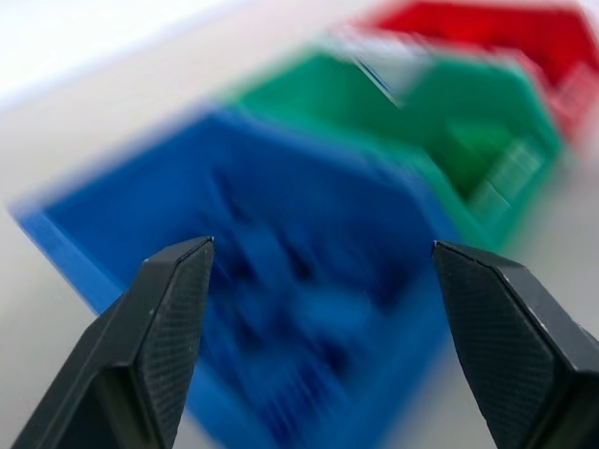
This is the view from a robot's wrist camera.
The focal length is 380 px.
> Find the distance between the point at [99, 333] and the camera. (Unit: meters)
It's 0.06 meters away.
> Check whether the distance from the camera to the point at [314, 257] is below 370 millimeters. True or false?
True.
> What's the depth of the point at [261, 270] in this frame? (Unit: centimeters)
Somewhere near 20 centimeters.
